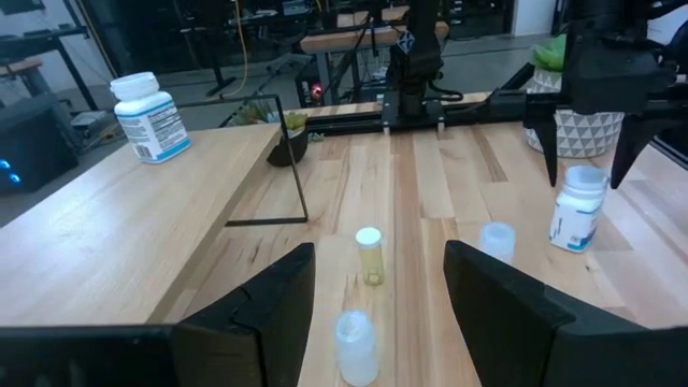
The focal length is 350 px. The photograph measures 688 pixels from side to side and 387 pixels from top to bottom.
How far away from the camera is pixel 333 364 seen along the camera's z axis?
307 millimetres

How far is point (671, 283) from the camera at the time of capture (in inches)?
12.97

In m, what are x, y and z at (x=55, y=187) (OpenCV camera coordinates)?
(-2.460, -0.087, 2.902)

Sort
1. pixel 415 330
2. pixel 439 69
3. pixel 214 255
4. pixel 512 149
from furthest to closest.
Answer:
1. pixel 439 69
2. pixel 512 149
3. pixel 214 255
4. pixel 415 330

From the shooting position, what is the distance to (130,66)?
15.221 feet

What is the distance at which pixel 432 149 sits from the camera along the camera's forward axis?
629 millimetres

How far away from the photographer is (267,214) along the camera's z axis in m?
0.524

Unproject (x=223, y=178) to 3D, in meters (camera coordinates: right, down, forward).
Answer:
(-0.111, -0.017, 0.312)

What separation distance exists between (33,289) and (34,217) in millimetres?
113

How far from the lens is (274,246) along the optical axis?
0.457 metres

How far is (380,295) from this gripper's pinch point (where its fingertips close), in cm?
27.1

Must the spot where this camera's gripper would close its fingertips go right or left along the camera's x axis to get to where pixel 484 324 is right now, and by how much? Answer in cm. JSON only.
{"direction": "right", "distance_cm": 2.2}

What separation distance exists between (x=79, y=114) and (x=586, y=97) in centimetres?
477.3

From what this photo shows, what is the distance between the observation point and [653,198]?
0.436m

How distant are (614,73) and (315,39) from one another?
2.010m

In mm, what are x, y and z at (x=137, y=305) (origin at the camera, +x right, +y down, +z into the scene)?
(-118, 61, 194)

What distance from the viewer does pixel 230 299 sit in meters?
0.068

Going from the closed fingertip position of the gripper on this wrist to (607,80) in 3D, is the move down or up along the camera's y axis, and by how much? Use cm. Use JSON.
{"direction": "up", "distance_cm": 11.0}

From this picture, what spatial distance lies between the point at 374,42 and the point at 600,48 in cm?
190.4

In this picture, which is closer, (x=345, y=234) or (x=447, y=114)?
(x=345, y=234)

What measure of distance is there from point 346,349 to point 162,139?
0.273 m

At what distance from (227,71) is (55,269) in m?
4.996

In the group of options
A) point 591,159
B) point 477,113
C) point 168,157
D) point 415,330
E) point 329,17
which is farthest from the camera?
point 329,17

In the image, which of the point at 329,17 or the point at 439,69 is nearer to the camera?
the point at 439,69

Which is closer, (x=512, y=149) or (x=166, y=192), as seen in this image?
(x=166, y=192)

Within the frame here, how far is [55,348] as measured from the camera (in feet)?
0.116

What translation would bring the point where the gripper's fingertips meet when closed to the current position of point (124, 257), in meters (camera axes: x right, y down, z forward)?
(-0.161, 0.021, 0.123)
